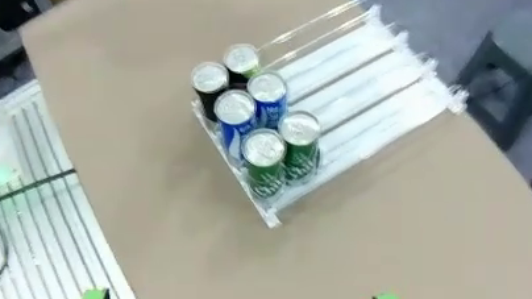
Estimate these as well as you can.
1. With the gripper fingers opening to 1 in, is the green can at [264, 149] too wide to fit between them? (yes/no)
Yes
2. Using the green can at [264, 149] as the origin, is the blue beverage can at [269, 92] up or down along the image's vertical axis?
up
